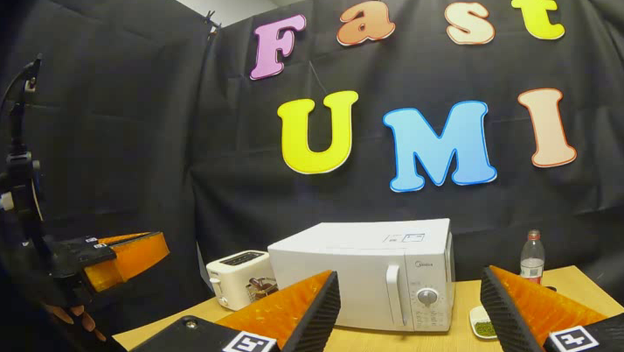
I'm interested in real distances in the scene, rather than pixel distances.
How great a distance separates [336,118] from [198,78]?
873 millimetres

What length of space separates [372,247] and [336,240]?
122 millimetres

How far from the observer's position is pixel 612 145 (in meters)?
0.513

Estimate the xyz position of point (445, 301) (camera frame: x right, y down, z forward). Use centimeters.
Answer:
(23.9, 29.1, 46.3)

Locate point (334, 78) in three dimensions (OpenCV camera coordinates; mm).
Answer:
(68, -416, 1014)

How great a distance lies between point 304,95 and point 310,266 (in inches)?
28.87

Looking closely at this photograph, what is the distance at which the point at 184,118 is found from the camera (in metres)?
1.287

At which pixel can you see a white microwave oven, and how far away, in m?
(368, 271), 0.538 m

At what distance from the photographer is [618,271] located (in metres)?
0.450

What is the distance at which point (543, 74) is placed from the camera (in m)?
0.660

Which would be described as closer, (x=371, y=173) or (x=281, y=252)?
(x=281, y=252)

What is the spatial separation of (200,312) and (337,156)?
76.5 cm

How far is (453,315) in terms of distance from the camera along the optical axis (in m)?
0.535

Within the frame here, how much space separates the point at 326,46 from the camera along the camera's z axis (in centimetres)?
104.6

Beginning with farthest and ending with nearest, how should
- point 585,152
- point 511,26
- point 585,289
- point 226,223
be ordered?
point 226,223
point 511,26
point 585,152
point 585,289

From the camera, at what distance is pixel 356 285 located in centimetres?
55.6

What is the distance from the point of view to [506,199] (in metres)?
0.712

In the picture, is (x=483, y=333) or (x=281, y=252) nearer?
(x=483, y=333)
